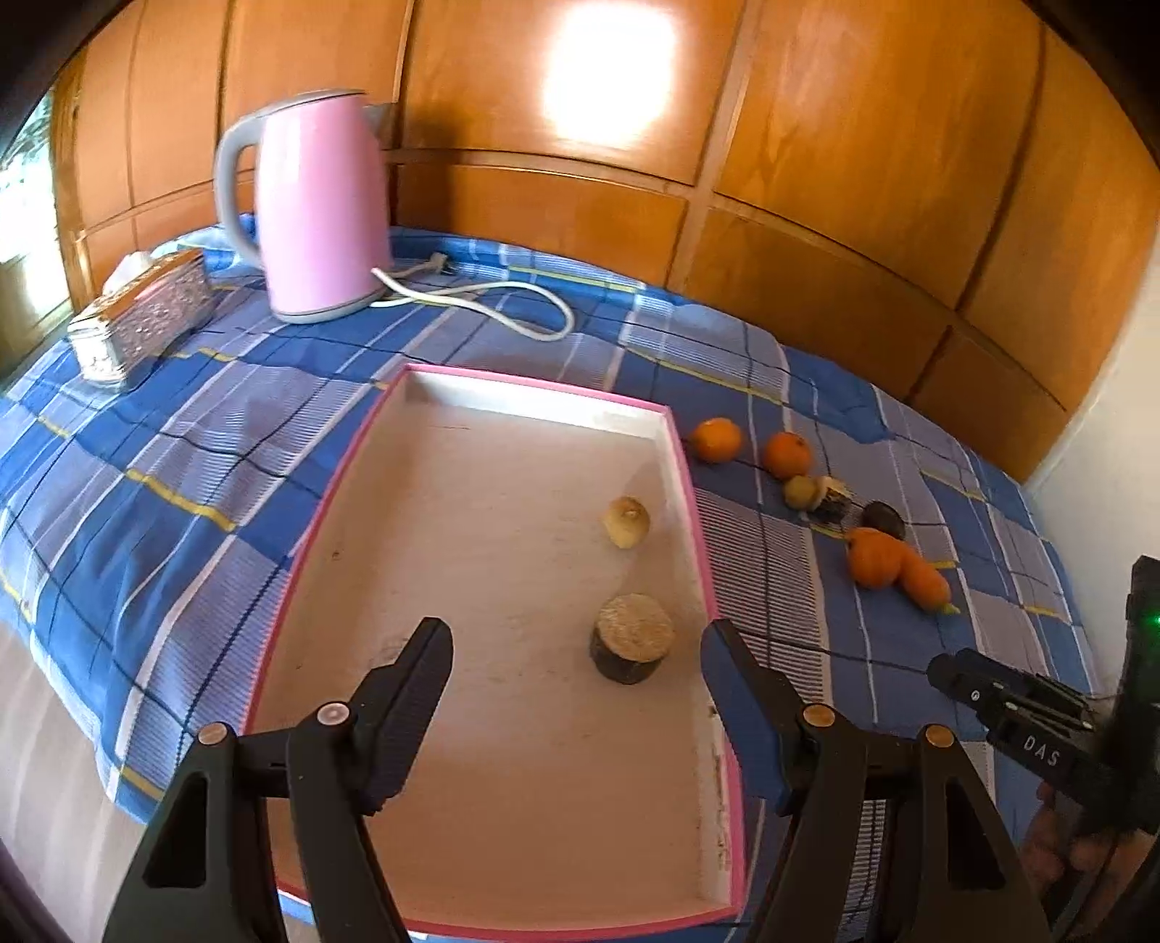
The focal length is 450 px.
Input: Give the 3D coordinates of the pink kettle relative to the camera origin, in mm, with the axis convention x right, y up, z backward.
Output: (-233, 296, -276)
